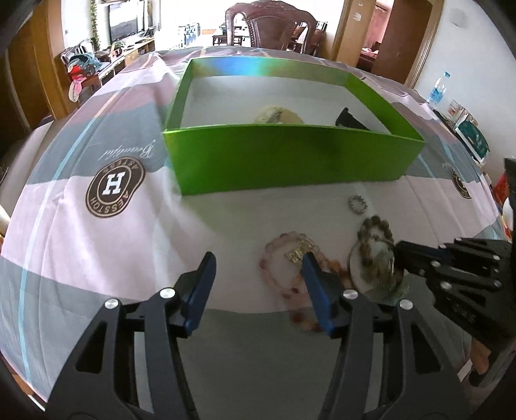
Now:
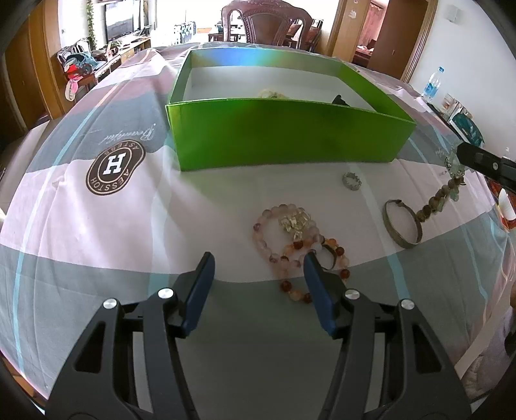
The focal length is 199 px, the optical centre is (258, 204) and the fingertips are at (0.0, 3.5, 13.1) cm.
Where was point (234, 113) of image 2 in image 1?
[234, 140]
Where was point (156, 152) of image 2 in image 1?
[156, 173]
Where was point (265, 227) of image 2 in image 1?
[271, 263]
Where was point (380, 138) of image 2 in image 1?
[387, 158]
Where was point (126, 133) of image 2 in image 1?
[125, 149]
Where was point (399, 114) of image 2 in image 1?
[407, 132]
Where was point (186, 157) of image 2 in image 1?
[186, 181]
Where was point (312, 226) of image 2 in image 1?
[317, 252]
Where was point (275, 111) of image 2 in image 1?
[277, 136]
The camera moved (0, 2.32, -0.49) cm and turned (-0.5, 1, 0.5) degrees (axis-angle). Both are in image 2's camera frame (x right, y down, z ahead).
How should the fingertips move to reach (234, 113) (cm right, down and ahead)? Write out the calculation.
In image 1: (234, 140)
Lens distortion: too large to triangulate
Depth by eye ≈ 13.9 cm
Right of the camera ≈ -1.8 cm
Down from the camera ≈ -6.9 cm
Offset = (right, down, depth) - fingertips = (-1.8, -6.9, 13.9) - (0.0, 3.5, 13.1) = (-1.8, -10.4, 0.8) cm
Between the fingers? no
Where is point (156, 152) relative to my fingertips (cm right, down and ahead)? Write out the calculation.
In image 1: (156, 173)
Lens distortion: too large to triangulate
Depth by eye ≈ 19.0 cm
Right of the camera ≈ -11.1 cm
Down from the camera ≈ -5.6 cm
Offset = (right, down, depth) - fingertips = (-11.1, -5.6, 19.0) - (0.0, 3.5, 13.1) = (-11.1, -9.1, 5.9) cm
Between the fingers? no
